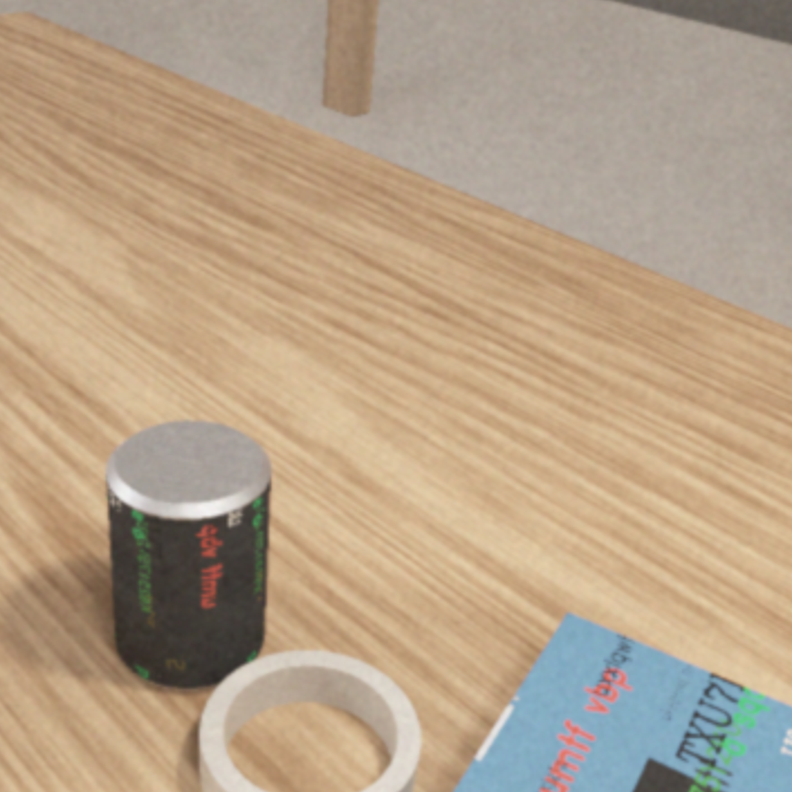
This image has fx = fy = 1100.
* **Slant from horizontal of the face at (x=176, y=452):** 0 degrees
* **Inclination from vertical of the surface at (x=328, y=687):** 0 degrees
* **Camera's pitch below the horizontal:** 31 degrees
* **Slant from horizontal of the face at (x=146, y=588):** 90 degrees
